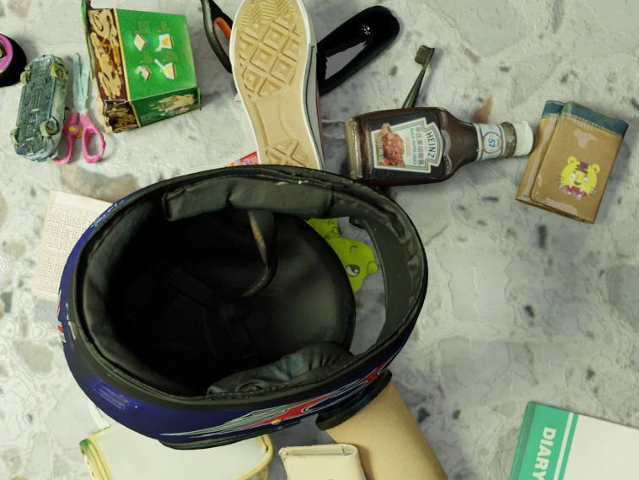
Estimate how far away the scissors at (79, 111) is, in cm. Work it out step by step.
Edge pixels: (79, 55), (58, 165)
Physical span across the line of sight ≈ 12.4 cm
Span in the image = sqrt((79 - 58)^2 + (165 - 55)^2) = 112 px
Focal length ≈ 770 px
Distance from the camera = focal length * physical span / span in the image = 770 * 12.4 / 112 = 85.2 cm
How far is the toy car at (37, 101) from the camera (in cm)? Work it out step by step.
Edge pixels: (49, 54), (33, 161)
Physical span across the line of sight ≈ 11.8 cm
Span in the image = sqrt((49 - 33)^2 + (161 - 54)^2) = 108 px
Distance from the camera = focal length * physical span / span in the image = 770 * 11.8 / 108 = 84.1 cm
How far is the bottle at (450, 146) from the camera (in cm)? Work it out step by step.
Edge pixels: (346, 151), (533, 138)
Physical span across the line of sight ≈ 19.6 cm
Span in the image = sqrt((533 - 346)^2 + (151 - 138)^2) = 187 px
Distance from the camera = focal length * physical span / span in the image = 770 * 19.6 / 187 = 80.7 cm
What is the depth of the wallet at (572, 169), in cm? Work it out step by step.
Edge pixels: (589, 107), (553, 213)
Physical span across the line of sight ≈ 11.8 cm
Span in the image = sqrt((589 - 553)^2 + (213 - 107)^2) = 112 px
Distance from the camera = focal length * physical span / span in the image = 770 * 11.8 / 112 = 81.1 cm
